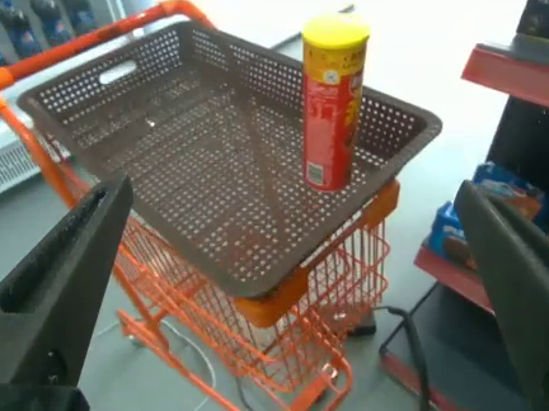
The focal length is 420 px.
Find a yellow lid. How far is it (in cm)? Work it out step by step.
Position in the image: (334, 31)
Edge pixels: (303, 31), (369, 31)
Apparent size = 369 - 303 = 66 px
True size ~ 6.6 cm
Depth = focal length * true size / apparent size = 420 * 6.6 / 66 = 42.0 cm
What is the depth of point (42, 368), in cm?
7.6
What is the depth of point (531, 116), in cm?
72.8
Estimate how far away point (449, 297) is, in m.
1.11
